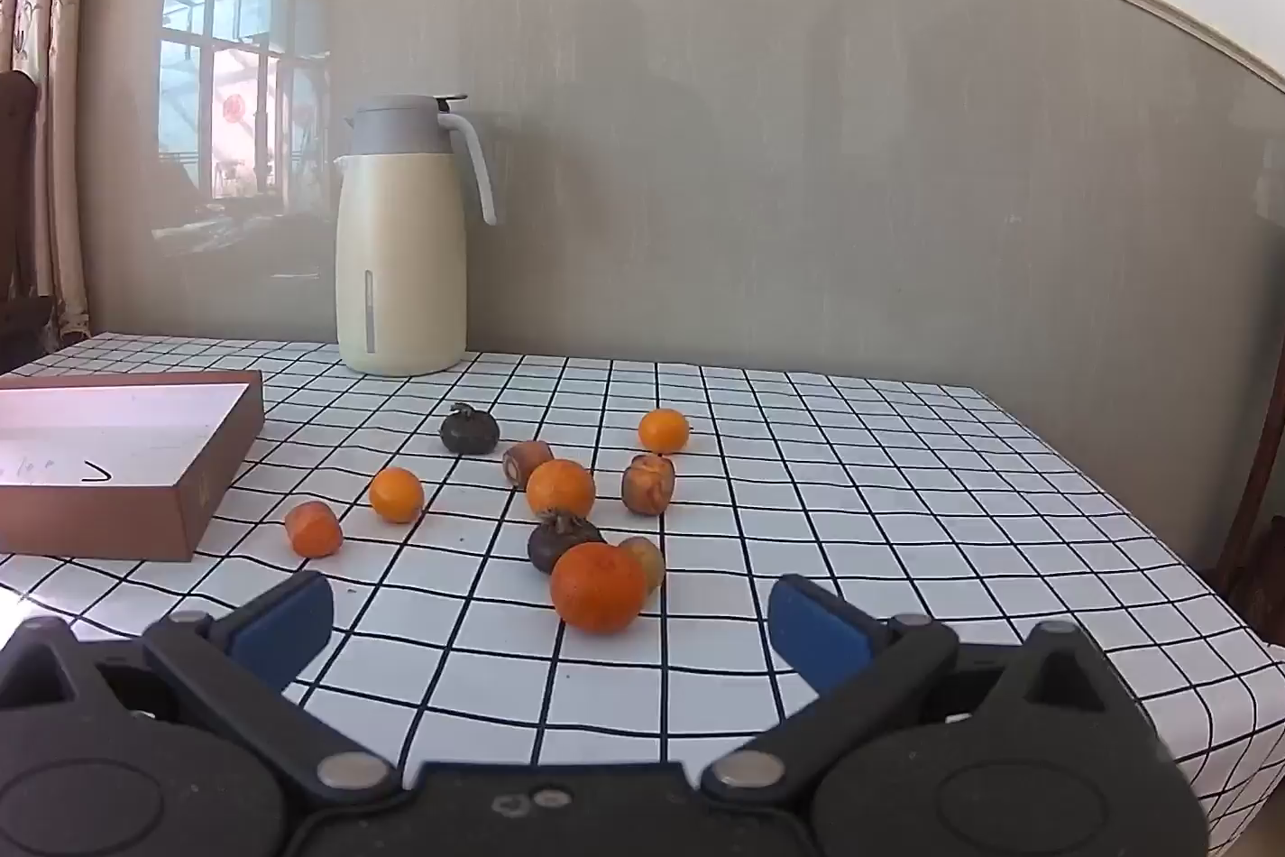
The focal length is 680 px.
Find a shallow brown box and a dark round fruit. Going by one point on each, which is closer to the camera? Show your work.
Shallow brown box: at (106, 464), depth: about 42.1 cm
Dark round fruit: at (472, 431), depth: about 47.3 cm
Comparison: 42.1 < 47.3
Closer: shallow brown box
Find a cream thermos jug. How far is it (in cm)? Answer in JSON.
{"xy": [401, 212], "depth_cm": 59.1}
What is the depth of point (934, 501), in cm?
41.6
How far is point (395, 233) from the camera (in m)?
0.595
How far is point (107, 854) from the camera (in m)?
0.037
